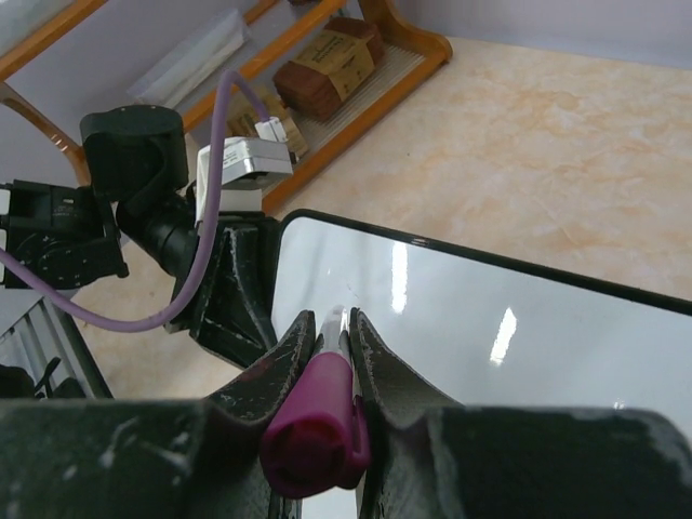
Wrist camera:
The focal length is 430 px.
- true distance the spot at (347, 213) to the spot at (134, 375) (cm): 34.1
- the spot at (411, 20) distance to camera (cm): 70.1
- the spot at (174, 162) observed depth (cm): 32.2
